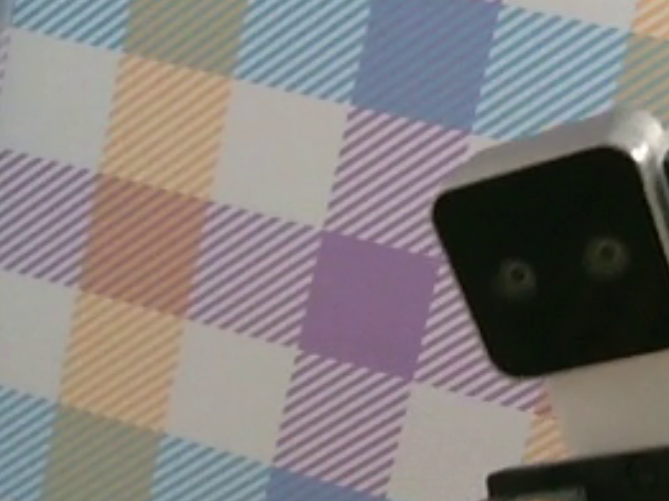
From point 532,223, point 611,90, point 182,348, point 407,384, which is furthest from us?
point 182,348

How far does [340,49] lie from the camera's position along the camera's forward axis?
72.1 centimetres

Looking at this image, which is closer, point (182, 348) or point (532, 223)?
point (532, 223)

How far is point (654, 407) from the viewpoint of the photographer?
183mm

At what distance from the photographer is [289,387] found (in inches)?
28.94

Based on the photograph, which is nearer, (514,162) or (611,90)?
(514,162)

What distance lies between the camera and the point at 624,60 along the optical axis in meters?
0.658

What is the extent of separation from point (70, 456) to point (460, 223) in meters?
0.661

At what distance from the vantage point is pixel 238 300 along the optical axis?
747mm

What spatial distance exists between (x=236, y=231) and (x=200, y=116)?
0.086 metres

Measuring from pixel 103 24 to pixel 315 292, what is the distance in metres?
0.250

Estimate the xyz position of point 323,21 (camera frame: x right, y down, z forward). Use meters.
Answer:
(-0.006, -0.158, 0.724)

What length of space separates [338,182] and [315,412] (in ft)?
0.542

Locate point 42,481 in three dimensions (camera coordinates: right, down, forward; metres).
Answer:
(-0.222, 0.179, 0.797)

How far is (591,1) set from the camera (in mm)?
665

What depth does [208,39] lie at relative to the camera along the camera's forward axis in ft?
2.465

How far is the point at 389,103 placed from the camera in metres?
0.710

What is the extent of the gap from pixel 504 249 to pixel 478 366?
0.516 m

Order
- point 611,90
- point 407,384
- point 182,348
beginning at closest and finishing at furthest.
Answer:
1. point 611,90
2. point 407,384
3. point 182,348

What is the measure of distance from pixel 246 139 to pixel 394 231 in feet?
0.416

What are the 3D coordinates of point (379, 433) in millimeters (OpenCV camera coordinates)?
(32, 131, 714)

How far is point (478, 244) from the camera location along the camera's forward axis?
0.189 m

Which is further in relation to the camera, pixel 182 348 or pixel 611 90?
pixel 182 348
